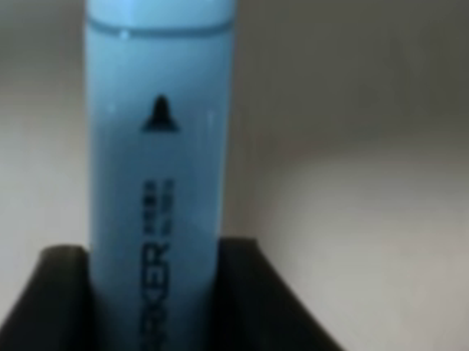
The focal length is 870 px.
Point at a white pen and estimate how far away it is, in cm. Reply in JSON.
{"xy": [160, 6], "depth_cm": 8.6}
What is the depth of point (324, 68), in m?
0.132
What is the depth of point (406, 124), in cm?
13.7
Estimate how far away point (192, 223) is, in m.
0.096
